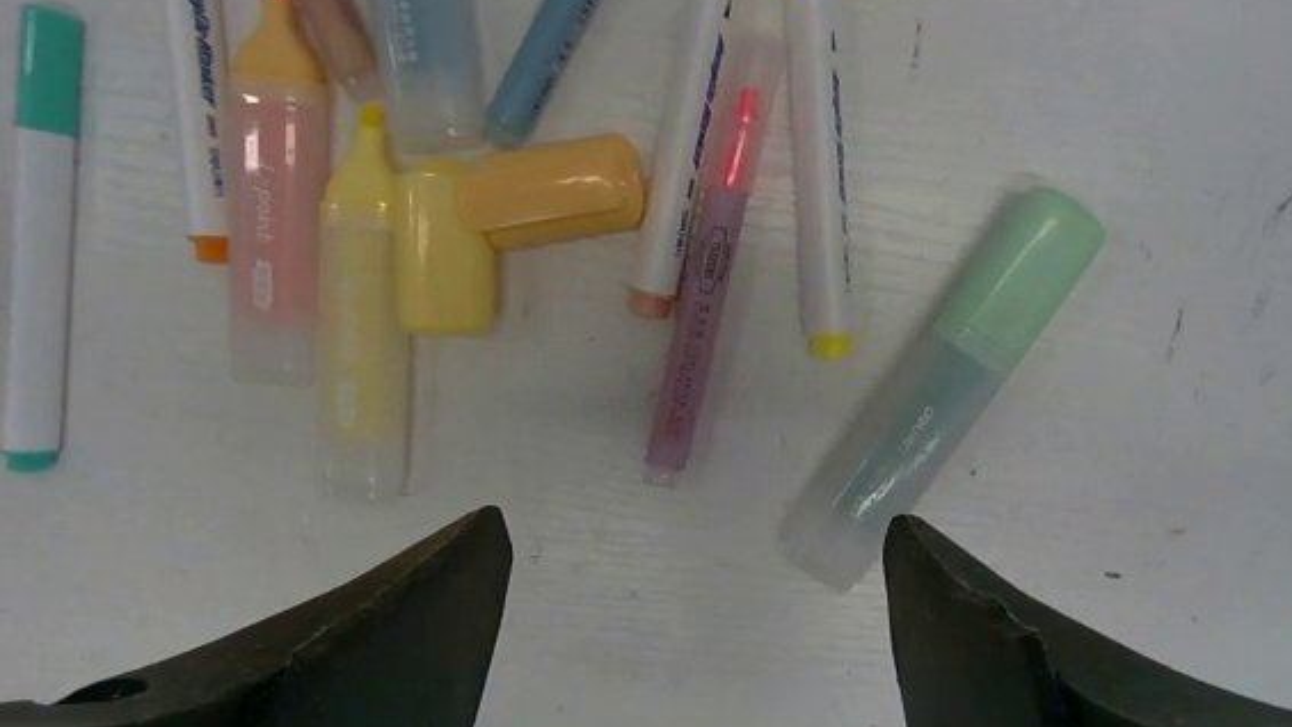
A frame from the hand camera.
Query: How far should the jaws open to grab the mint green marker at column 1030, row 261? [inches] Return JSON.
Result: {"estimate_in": 1.0}
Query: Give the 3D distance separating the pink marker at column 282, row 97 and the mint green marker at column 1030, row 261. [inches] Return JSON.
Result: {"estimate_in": 7.6}
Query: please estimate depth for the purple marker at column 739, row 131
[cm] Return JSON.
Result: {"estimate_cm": 22.9}
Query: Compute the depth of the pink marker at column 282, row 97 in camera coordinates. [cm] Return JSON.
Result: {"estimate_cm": 22.3}
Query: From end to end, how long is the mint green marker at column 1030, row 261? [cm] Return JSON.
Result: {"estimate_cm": 12.1}
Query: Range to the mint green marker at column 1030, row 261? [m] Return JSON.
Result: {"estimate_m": 0.226}
